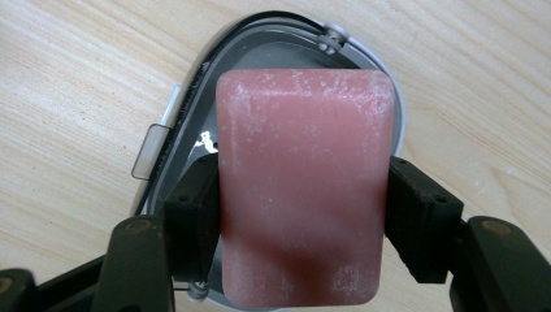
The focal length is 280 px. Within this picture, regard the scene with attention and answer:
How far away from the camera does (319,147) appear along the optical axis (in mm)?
74

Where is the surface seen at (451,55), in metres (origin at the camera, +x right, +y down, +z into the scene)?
(0.096, -0.055, 0.153)

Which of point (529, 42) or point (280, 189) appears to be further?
point (529, 42)

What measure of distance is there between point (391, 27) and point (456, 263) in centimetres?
12.4

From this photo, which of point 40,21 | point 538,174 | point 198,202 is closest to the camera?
point 198,202

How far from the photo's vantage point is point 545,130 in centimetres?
16.7

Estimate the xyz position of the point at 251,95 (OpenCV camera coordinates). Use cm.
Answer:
(-0.6, -1.5, 7.2)

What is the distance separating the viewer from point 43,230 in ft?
0.554

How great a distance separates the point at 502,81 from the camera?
15.8 cm

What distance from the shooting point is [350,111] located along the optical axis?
72 mm

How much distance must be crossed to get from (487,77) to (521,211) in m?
0.093

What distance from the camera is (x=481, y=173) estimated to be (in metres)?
0.173

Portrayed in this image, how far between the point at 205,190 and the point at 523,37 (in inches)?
7.31

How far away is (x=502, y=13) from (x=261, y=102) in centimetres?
15.7

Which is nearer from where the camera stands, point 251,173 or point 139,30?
point 251,173

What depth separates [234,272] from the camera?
0.083 metres

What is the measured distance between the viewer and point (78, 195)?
164 mm
